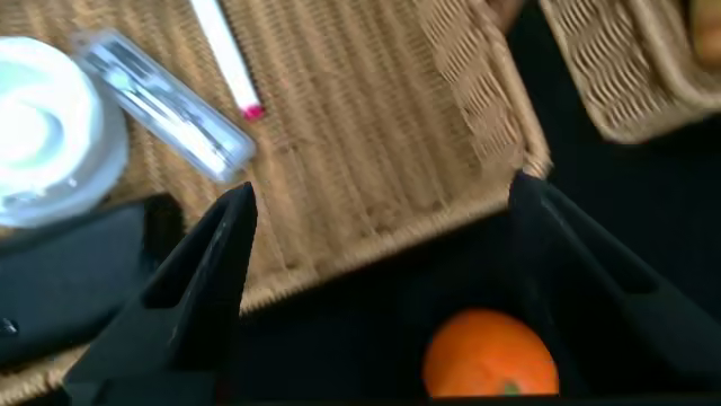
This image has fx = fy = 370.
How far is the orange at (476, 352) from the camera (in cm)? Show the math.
Real size ≈ 6.7 cm
Edges: (425, 355), (547, 350)
Size in the image = sqrt((547 - 425)^2 + (355 - 350)^2) = 122 px
Distance = focal length * real size / size in the image = 370 * 6.7 / 122 = 20.3 cm
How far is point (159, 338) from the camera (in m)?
0.067
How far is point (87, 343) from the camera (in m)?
0.199
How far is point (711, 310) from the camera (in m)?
0.258
